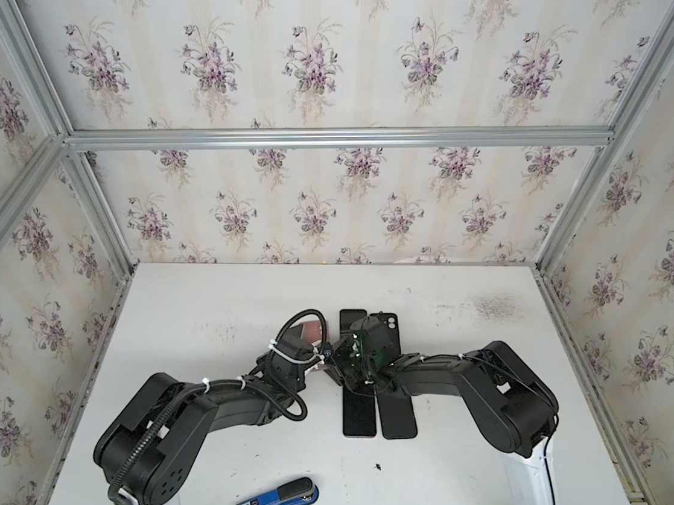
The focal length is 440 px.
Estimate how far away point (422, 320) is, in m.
1.120
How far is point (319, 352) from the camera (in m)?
0.871
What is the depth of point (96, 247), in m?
1.140
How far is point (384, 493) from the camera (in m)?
0.849
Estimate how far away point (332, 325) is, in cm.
109.8
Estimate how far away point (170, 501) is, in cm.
50.6
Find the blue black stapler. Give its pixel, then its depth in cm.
(302, 490), 79.3 cm
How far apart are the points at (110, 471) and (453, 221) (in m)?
1.016
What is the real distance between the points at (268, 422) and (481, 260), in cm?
85.2
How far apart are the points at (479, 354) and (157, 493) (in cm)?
44.6
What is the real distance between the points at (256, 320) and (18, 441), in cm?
53.8
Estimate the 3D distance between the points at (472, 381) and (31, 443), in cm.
84.1
